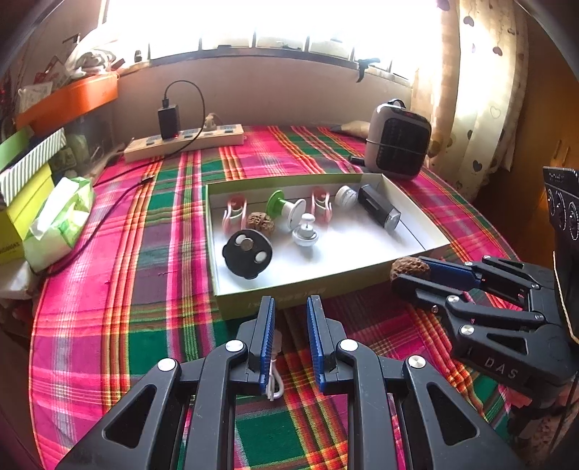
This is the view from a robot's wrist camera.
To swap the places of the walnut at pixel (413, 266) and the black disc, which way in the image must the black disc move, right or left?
right
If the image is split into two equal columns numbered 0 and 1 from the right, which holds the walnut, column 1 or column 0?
column 0
